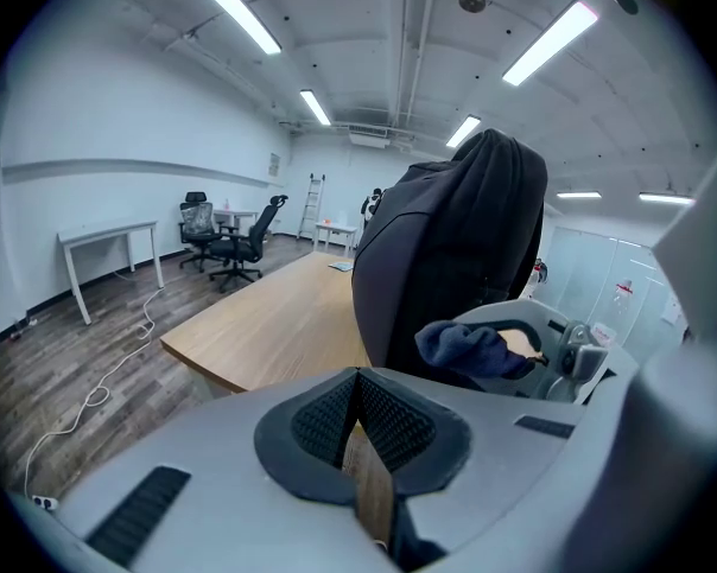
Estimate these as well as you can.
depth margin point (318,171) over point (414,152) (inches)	23.7
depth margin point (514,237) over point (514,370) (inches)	1.1
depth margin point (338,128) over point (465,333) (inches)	134.0
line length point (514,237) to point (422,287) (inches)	4.5
